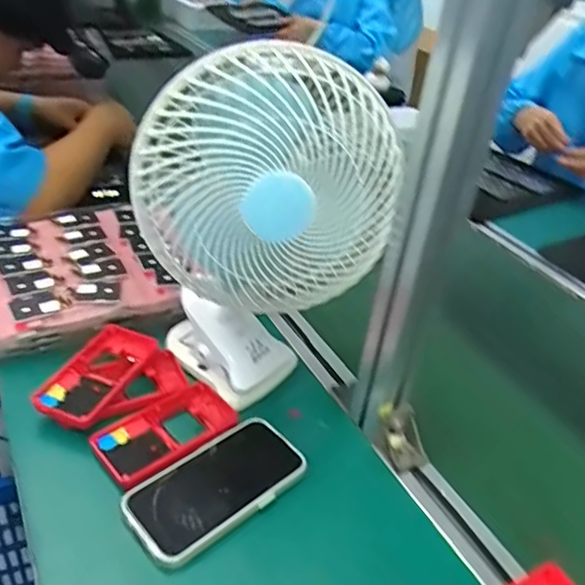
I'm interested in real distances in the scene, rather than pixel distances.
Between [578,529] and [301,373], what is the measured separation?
1.086 feet

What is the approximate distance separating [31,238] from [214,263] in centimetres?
37.0

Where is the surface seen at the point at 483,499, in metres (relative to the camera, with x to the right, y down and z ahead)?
(0.202, 0.219, 0.616)

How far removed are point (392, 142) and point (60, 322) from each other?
377 mm

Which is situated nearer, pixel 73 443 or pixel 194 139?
pixel 194 139

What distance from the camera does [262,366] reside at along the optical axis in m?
0.602

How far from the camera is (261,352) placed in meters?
0.606

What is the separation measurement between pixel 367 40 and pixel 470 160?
1.865 metres

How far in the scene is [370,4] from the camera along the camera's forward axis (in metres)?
2.115

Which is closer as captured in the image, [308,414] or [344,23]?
[308,414]

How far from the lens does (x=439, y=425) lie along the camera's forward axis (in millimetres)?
606

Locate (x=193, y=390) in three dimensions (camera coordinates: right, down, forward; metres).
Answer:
(-0.098, 0.097, 0.576)

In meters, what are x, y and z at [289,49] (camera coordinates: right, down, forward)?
(-0.003, -0.185, 0.443)

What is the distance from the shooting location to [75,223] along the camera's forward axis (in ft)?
2.519

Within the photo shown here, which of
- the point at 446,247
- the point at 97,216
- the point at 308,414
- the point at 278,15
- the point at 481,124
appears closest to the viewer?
the point at 481,124

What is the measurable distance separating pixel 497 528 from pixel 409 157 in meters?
0.411

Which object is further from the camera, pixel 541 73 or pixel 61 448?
pixel 541 73

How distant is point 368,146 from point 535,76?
1203 mm

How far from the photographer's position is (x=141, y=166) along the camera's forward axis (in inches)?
17.50

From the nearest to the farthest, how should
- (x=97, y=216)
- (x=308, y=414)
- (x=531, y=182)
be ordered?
(x=308, y=414) < (x=97, y=216) < (x=531, y=182)

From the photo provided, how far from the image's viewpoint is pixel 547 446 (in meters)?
0.620

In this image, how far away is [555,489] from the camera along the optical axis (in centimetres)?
61.6

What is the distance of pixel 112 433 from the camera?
520mm
